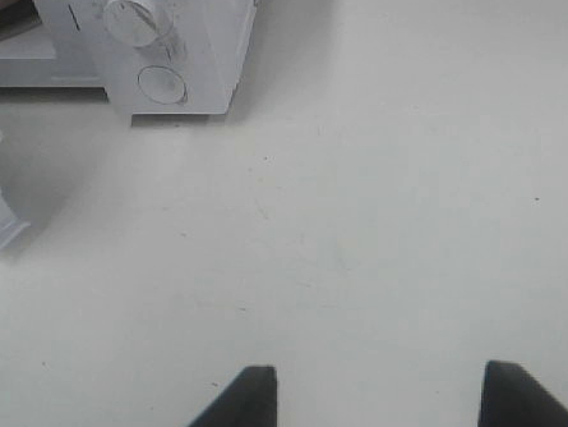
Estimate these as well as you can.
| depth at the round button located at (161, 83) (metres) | 0.50 |
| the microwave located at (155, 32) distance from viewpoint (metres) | 0.44 |
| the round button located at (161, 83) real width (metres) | 0.04 |
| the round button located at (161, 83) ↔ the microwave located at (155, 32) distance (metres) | 0.06 |
